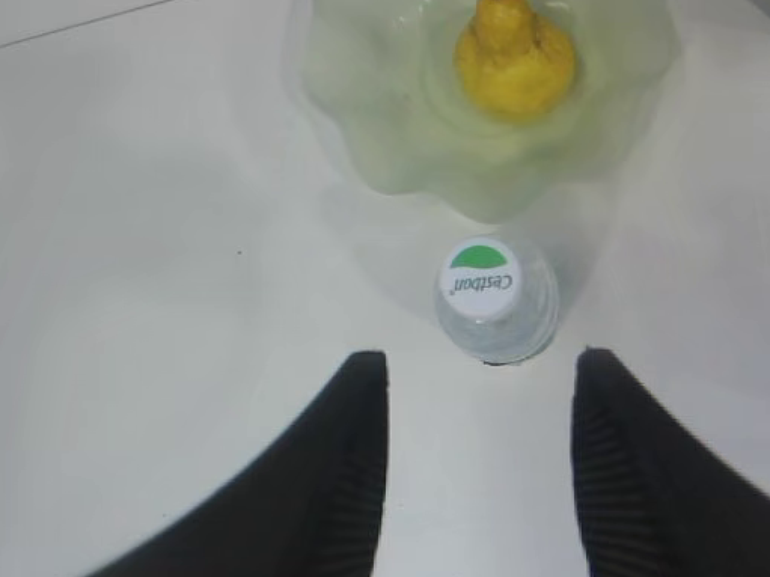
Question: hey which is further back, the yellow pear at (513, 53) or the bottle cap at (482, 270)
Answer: the yellow pear

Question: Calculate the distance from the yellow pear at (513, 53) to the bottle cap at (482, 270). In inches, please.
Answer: around 6.8 inches

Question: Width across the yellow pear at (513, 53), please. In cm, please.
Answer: around 7.0 centimetres

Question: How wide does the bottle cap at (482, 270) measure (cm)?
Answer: around 3.0 centimetres

